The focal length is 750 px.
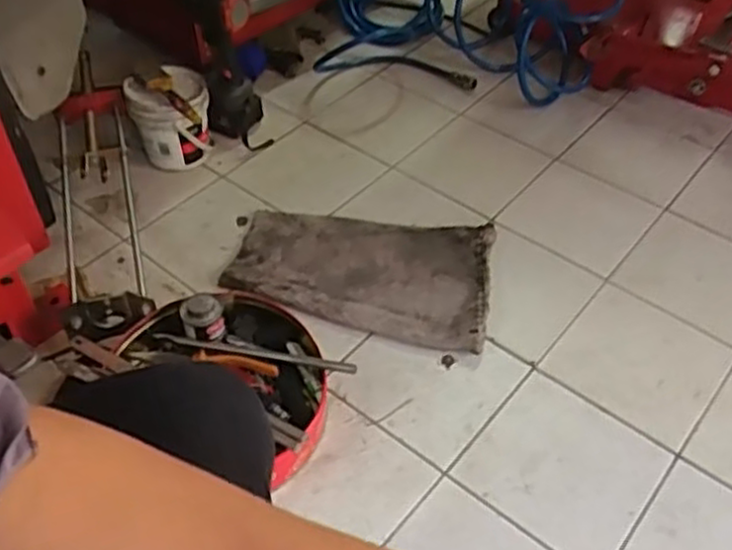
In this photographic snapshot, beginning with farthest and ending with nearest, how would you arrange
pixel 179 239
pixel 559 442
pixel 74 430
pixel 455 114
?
pixel 455 114
pixel 179 239
pixel 559 442
pixel 74 430

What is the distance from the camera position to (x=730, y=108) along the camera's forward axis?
1.381 metres

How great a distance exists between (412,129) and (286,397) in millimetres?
592

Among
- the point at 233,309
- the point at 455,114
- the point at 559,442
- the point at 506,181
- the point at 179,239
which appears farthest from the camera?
the point at 455,114

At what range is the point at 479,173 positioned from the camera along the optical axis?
1242mm

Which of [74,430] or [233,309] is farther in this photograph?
[233,309]

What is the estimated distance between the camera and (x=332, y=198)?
1184 millimetres

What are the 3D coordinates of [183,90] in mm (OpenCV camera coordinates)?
(-285, -288, 1164)

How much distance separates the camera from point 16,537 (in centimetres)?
27.4

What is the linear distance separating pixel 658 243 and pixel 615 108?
1.146 feet

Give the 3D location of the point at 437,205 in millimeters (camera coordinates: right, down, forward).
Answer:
(110, -107, 1148)

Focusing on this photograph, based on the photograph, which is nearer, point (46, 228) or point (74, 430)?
point (74, 430)

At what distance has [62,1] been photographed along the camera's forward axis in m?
0.940

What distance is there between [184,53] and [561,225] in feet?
2.684

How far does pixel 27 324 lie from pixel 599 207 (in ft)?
2.793

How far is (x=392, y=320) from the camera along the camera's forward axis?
1.005m

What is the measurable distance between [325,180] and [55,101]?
0.417 metres

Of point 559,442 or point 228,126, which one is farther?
point 228,126

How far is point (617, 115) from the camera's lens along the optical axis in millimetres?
1356

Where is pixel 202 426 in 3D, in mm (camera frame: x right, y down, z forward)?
(-88, 81, 400)

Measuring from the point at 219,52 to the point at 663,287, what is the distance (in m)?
0.794

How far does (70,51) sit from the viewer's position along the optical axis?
989mm

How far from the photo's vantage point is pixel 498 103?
1371mm
